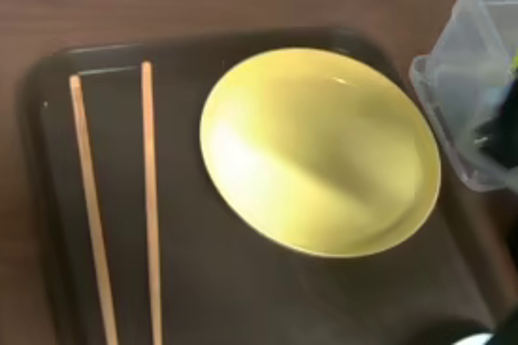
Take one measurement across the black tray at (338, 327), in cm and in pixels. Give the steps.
True size ≈ 28.9 cm
Edges: (59, 330), (470, 268)
Size in pixels = √((470 - 59)² + (330 - 268)²) = 416 px
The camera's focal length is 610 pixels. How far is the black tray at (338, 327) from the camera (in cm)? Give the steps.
Distance = focal length · true size / size in pixels = 610 · 28.9 / 416 = 42.4 cm
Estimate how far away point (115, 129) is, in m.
0.441
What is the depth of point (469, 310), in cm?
44.2
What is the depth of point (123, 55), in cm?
47.0
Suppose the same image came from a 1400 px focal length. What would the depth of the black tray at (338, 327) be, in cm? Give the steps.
Distance = focal length · true size / size in pixels = 1400 · 28.9 / 416 = 97.3 cm
